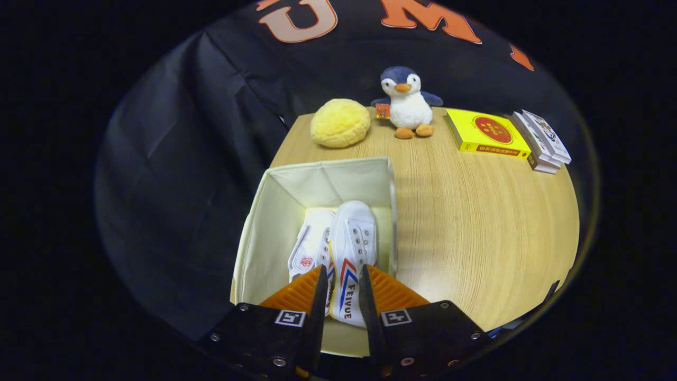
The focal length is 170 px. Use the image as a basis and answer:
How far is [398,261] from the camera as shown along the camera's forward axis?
0.947 ft

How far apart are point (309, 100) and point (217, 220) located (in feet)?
2.639

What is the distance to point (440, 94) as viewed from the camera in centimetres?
46.5

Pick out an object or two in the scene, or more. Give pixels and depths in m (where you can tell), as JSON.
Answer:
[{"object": "open storage box", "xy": [264, 222], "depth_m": 0.244}, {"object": "yellow book", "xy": [486, 133]}, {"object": "yellow round plush", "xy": [340, 123], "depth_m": 0.378}, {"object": "plush penguin", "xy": [405, 103], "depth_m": 0.350}, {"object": "wooden counter", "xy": [476, 227], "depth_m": 0.274}]

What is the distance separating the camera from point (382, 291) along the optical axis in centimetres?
9.9

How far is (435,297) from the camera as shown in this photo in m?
0.234

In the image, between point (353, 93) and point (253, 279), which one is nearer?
point (253, 279)

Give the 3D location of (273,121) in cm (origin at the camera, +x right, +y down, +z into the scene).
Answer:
(-36.8, -45.4, 77.2)

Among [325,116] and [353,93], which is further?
[353,93]

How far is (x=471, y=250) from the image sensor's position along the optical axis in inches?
10.09

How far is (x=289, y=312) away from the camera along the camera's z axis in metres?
0.067

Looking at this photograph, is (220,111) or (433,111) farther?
(220,111)

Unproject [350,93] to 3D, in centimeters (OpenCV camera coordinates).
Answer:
(2.8, -51.3, 62.7)

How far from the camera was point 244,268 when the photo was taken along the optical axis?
193 millimetres

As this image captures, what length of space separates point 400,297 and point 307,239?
0.248 m

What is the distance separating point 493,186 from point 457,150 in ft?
0.467

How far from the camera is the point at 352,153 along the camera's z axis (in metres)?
0.442

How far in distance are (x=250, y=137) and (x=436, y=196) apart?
866 mm
